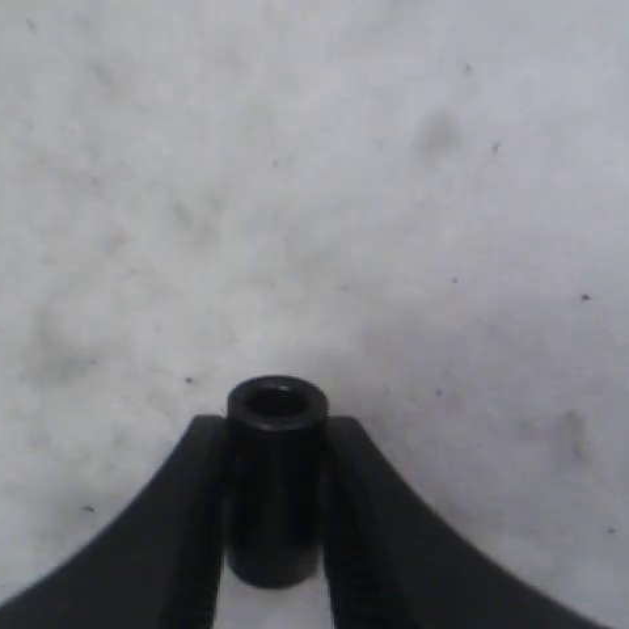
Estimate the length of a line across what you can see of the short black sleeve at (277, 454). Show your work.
True size ≈ 3.7 cm
Edges: (277, 376), (277, 589)
Apparent size = 589 - 376 = 213 px
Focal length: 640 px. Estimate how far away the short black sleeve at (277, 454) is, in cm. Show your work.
Distance from the camera = focal length * true size / apparent size = 640 * 3.7 / 213 = 11.1 cm
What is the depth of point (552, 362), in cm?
17.5
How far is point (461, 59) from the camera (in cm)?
16.6
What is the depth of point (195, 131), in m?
0.17
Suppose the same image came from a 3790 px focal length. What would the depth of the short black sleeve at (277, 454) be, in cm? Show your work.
Distance from the camera = focal length * true size / apparent size = 3790 * 3.7 / 213 = 65.8 cm
